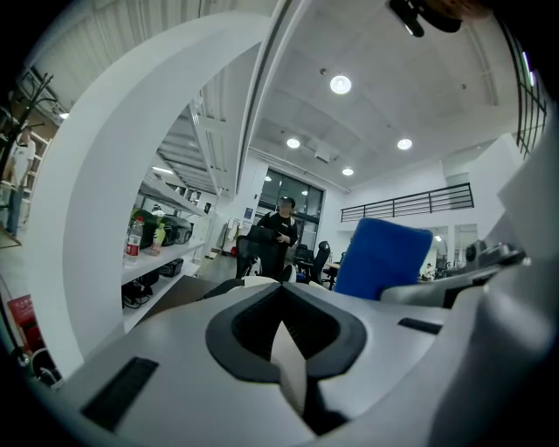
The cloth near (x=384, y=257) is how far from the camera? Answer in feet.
0.3 ft
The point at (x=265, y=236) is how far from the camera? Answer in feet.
4.7 ft
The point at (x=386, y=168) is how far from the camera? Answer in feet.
17.8 ft
